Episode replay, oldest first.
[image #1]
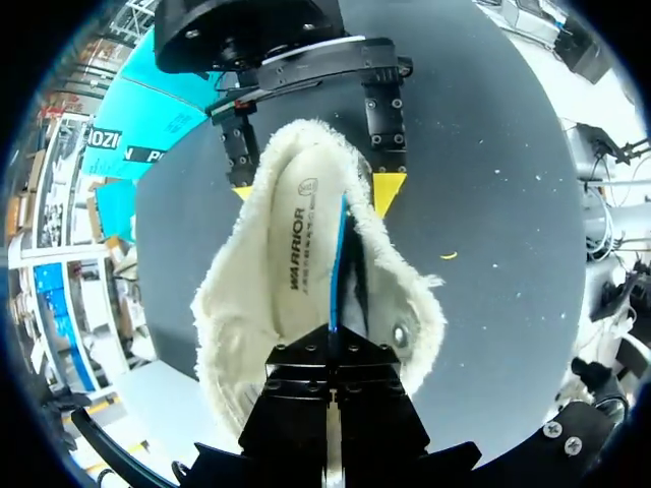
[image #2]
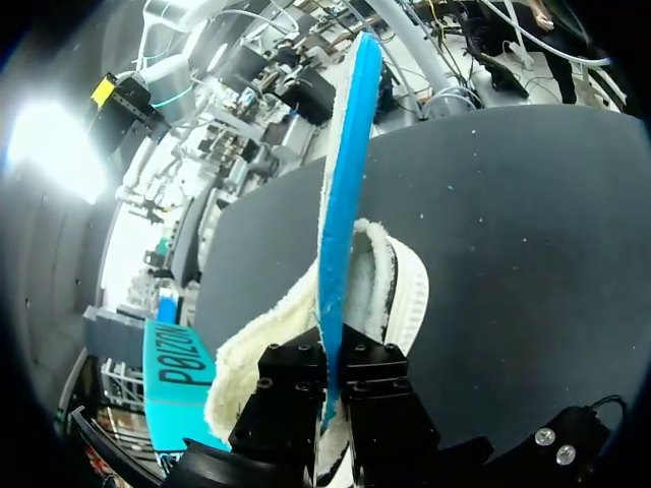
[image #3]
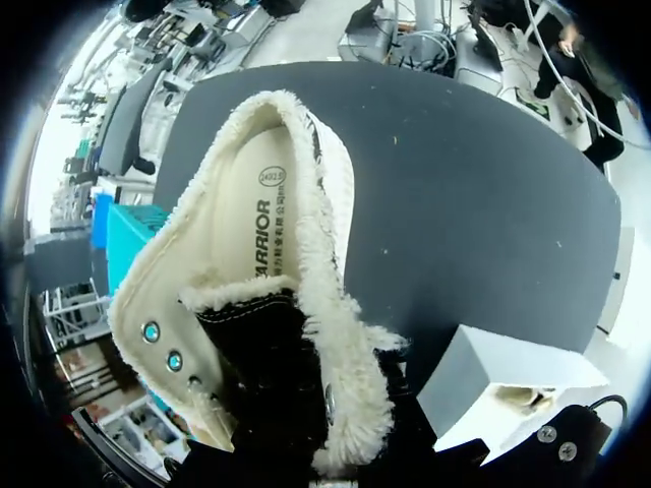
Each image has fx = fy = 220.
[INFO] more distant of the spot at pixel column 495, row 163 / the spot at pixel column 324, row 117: spot at pixel column 324, row 117
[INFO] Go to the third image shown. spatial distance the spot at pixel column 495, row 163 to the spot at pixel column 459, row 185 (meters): 0.078
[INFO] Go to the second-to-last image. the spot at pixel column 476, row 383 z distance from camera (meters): 0.095
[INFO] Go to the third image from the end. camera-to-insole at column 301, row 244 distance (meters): 0.120
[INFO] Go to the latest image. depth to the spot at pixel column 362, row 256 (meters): 0.300
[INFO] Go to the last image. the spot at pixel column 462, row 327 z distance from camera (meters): 0.256
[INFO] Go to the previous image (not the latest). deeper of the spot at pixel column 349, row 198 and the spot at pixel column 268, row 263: spot at pixel column 268, row 263
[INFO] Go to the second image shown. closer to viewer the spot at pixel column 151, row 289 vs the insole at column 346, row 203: insole at column 346, row 203
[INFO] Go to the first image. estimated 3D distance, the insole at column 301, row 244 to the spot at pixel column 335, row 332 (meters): 0.052
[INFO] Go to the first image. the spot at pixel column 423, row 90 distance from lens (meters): 0.125
